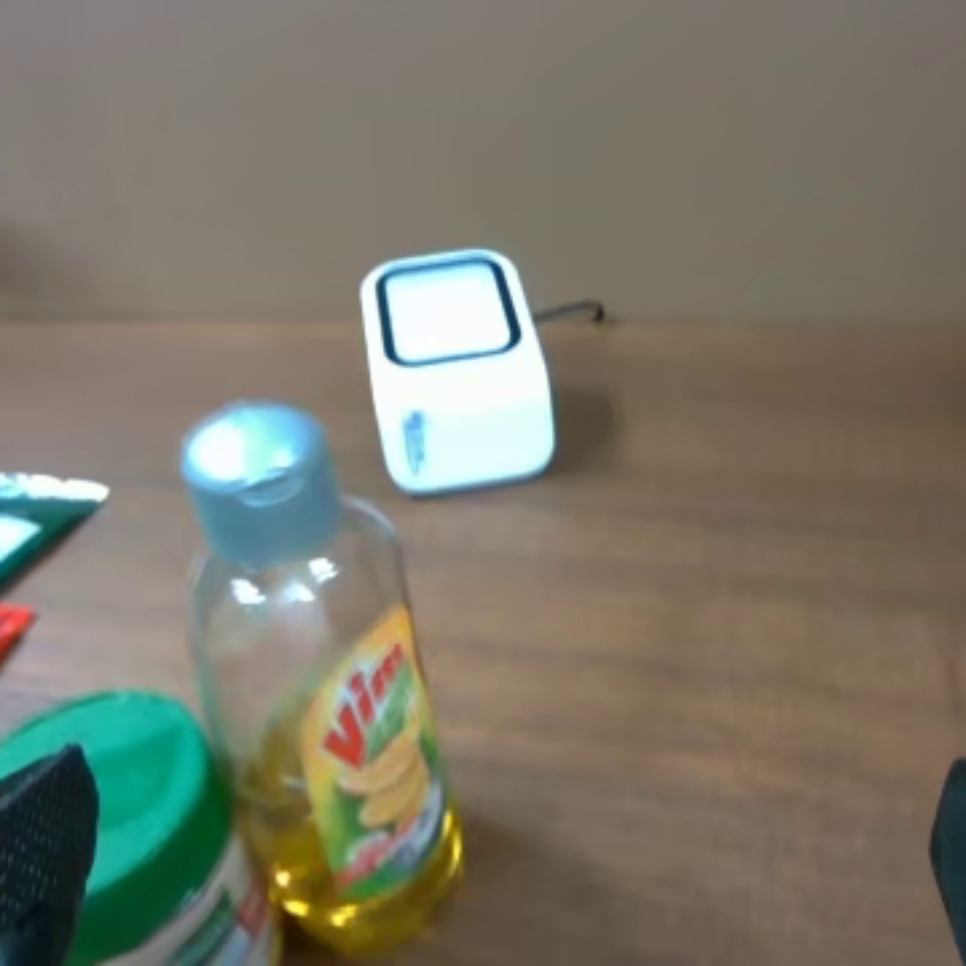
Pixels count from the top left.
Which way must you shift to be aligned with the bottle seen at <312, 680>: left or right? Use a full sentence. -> Compared with the jaws, the bottle seen at <312, 680> is off to the left.
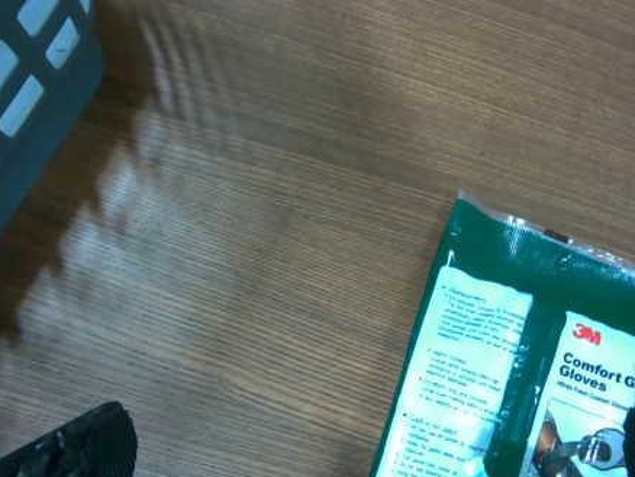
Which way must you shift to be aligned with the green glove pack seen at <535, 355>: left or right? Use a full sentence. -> Compared with the jaws, the green glove pack seen at <535, 355> is off to the right.
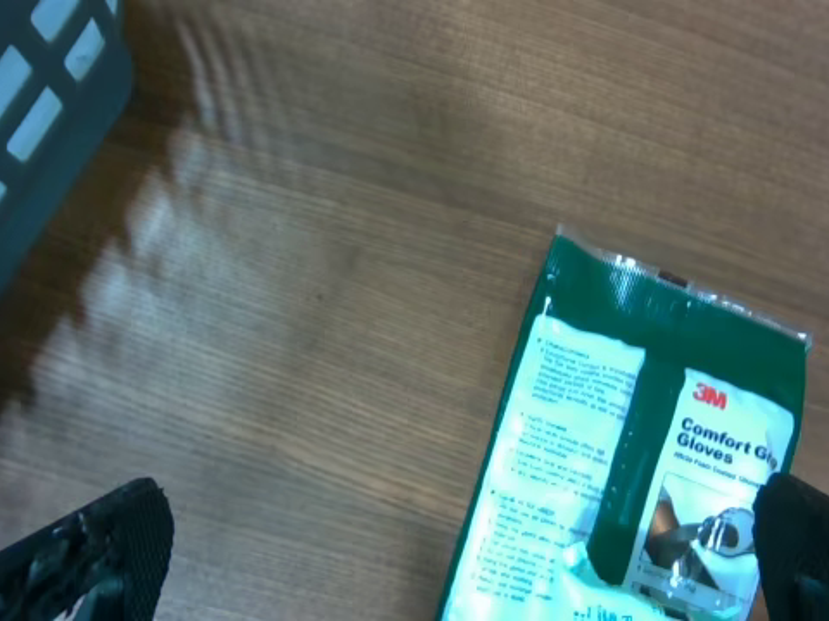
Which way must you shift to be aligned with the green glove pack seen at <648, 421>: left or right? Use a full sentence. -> Compared with the jaws, the green glove pack seen at <648, 421> is off to the right.
